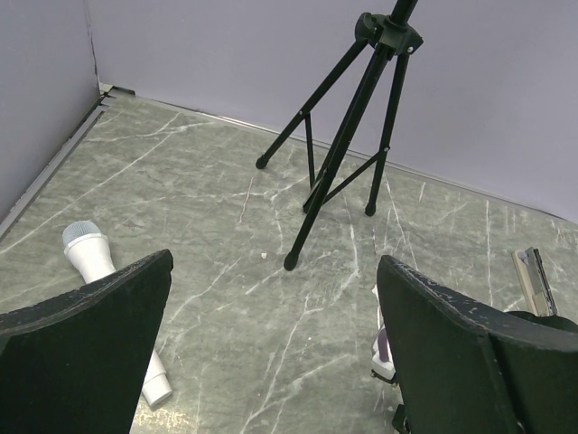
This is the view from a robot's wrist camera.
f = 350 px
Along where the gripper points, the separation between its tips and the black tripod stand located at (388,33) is 29 centimeters.
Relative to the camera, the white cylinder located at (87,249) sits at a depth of 41 centimeters.
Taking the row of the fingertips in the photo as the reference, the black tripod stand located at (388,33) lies above it.
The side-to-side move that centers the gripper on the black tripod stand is 10 centimeters right.
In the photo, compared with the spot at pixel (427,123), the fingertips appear lower.
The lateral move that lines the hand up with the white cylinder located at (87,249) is 23 centimeters left.
